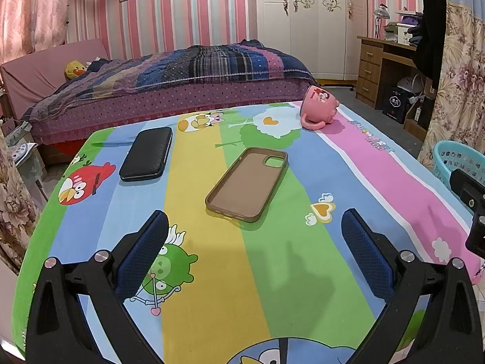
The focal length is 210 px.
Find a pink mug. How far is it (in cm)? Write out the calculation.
Position in the image: (319, 106)
Edge pixels: (301, 103), (334, 117)
Size in pixels = √((334 − 301)² + (117 − 103)²) = 36 px
Actual size ≈ 7.6 cm
Distance from the camera = focal length × actual size ÷ size in pixels = 210 × 7.6 ÷ 36 = 44.3 cm
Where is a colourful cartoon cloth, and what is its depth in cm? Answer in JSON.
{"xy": [219, 278], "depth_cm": 18.0}
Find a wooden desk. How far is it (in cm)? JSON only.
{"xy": [384, 67], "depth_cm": 167.7}
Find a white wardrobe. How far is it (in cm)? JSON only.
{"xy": [308, 3], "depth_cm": 204.7}
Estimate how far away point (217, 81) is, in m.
1.082
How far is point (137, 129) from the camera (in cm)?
45.4
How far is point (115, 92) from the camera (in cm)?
99.4
